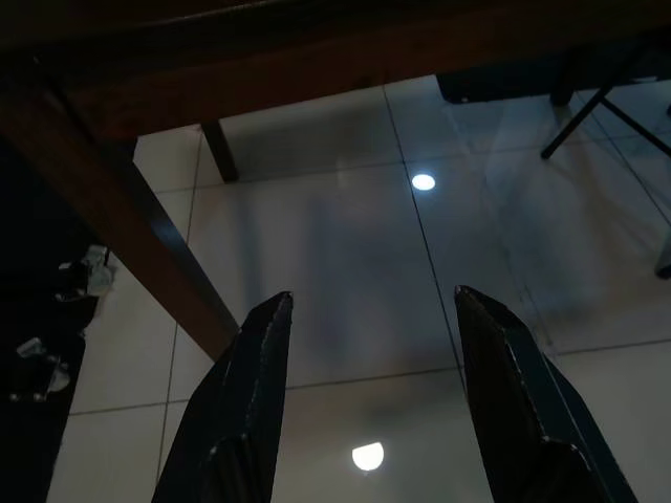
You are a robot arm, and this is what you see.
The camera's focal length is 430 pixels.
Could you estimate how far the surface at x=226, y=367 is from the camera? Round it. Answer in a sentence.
I'd say 3 in.

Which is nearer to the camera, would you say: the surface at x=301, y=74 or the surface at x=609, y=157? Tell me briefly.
The surface at x=301, y=74, it seems.

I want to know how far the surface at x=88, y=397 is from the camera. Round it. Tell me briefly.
Depth: 33 in.

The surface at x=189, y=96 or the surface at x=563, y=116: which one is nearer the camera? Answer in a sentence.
Pretty sure it's the surface at x=189, y=96.

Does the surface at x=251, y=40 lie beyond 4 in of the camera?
yes

